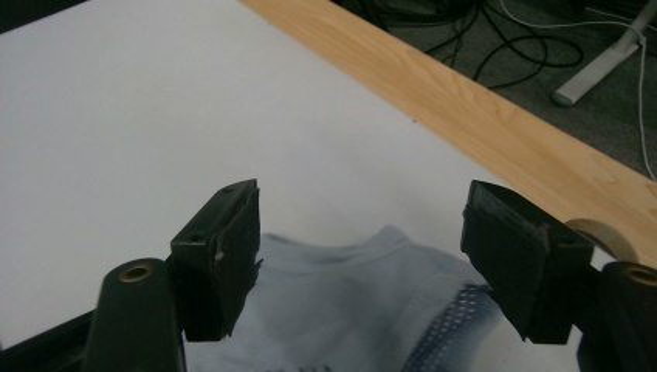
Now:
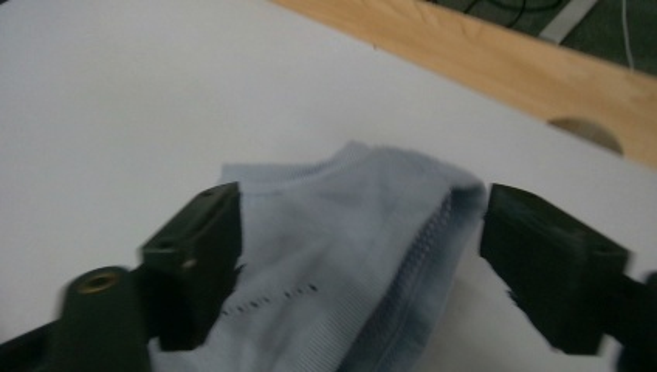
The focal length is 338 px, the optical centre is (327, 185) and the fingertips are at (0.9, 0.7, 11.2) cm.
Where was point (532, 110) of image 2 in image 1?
[557, 207]
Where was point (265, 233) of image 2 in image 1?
[288, 308]
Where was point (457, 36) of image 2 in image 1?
[491, 117]
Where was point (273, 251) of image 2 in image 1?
[294, 327]
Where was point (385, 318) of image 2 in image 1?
out of view
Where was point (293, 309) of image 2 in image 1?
out of view
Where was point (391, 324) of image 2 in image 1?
out of view
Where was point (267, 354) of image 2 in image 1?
out of view
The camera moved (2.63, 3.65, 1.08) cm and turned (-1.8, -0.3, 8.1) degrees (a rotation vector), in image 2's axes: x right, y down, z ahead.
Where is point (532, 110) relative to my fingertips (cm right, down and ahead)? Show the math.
Match in image 1: (557, 207)
Lens distortion: small
Without the rotation = (557, 207) rotated by (1.8, 0.3, -8.1) degrees = (560, 164)
Parallax in y = 164 - 110 = 54 px
Pixels from centre = 164 - 185 = -21 px
Depth = (focal length * move down - pixels from centre * move ahead) / parallax = (338 * 3.65 - (-21) * 1.08) / 54 = (1233.7 - (-22.68)) / 54 = 1256.38 / 54 = 23.3 cm
Right of the camera = (x - centre x) * depth / focal length = (532 - 327) * 23.3 / 338 = 14.1 cm
Down from the camera = (y - centre y) * depth / focal length = (110 - 185) * 23.3 / 338 = -5.2 cm
From the fingertips = (right, down, depth) - fingertips = (14.1, -5.2, 23.3) - (0.9, 0.7, 11.2) = (13.2, -5.9, 12.1) cm
Is that point where the fingertips would close? no
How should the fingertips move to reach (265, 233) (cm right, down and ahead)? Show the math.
Match in image 1: (288, 308)
Lens distortion: small
Without the rotation = (288, 308) rotated by (1.8, 0.3, -8.1) degrees = (307, 300)
Parallax in y = 300 - 233 = 67 px
Pixels from centre = 300 - 185 = 115 px
Depth = (focal length * move down - pixels from centre * move ahead) / parallax = (338 * 3.65 - 115 * 1.08) / 67 = (1233.7 - 124.2) / 67 = 1109.5 / 67 = 16.6 cm
Right of the camera = (x - centre x) * depth / focal length = (265 - 327) * 16.6 / 338 = -3.0 cm
Down from the camera = (y - centre y) * depth / focal length = (233 - 185) * 16.6 / 338 = 2.4 cm
From the fingertips = (right, down, depth) - fingertips = (-3.0, 2.4, 16.6) - (0.9, 0.7, 11.2) = (-3.9, 1.7, 5.4) cm
Is that point where the fingertips would close? no
